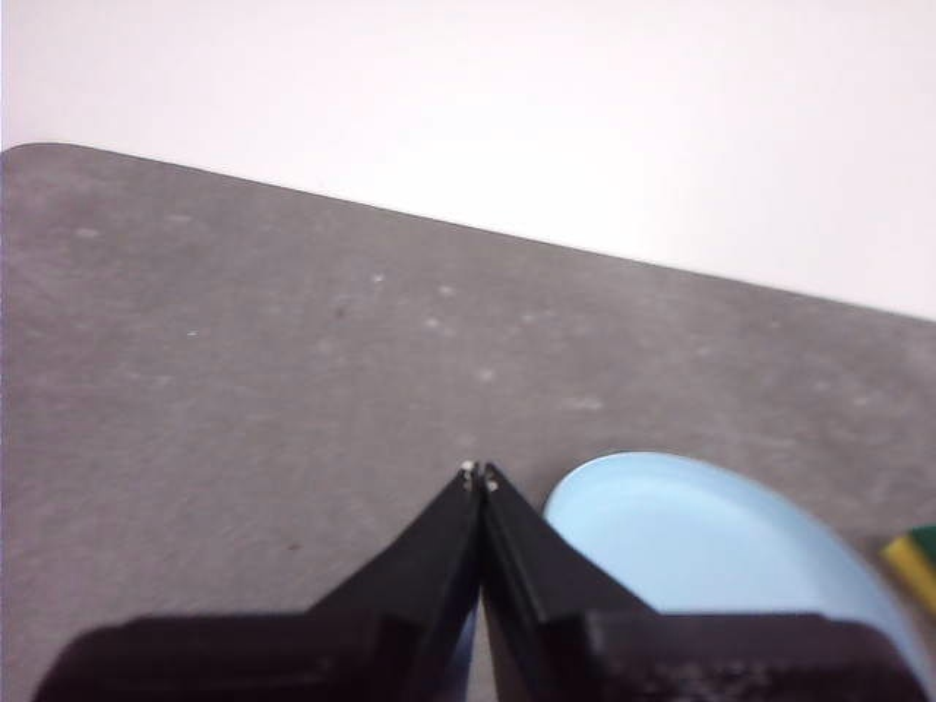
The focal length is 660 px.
**Question:** Needed: the hand-frame displacement taking the fingertips to the sponge. A rough figure will do.
**Answer:** Right by 281 mm, down by 201 mm, forward by 245 mm

